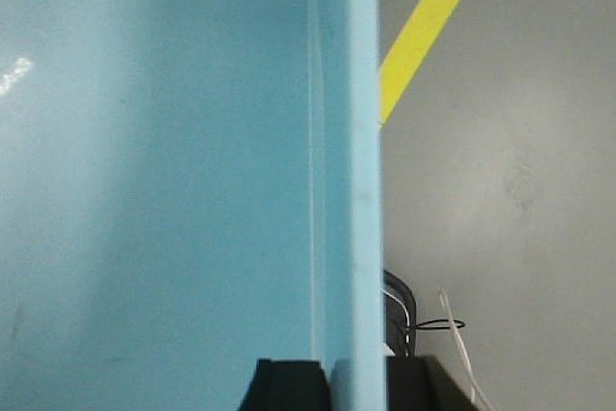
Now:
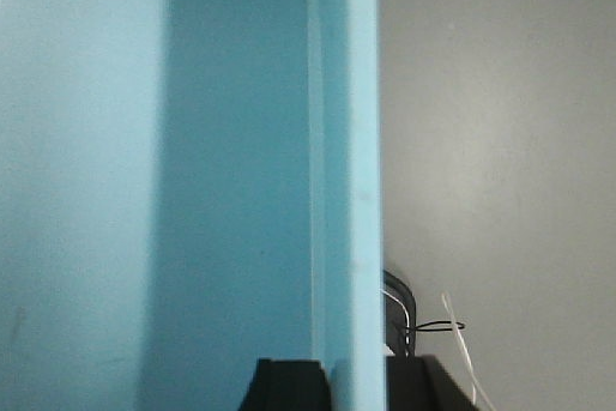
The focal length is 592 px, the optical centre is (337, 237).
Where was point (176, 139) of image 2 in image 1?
[178, 146]
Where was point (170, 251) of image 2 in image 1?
[173, 257]
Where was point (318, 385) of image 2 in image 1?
on the gripper
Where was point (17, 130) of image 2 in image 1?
[20, 137]
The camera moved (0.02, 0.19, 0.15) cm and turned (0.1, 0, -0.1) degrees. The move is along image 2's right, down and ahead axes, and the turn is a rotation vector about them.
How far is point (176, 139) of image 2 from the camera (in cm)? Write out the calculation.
In image 1: (178, 146)
Lens distortion: small
Corrected for the turn = (178, 146) rotated by (-0.1, 0, 0.1) degrees = (178, 147)
Disparity in y = 147 − 139 = 8 px, too small to triangulate
Estimated depth ≈ 18.3 cm
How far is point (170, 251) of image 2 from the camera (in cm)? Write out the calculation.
In image 1: (173, 257)
Lens distortion: small
Corrected for the turn = (173, 257) rotated by (-0.1, 0, 0.1) degrees = (173, 258)
Disparity in y = 258 − 251 = 7 px, too small to triangulate
Estimated depth ≈ 17.7 cm
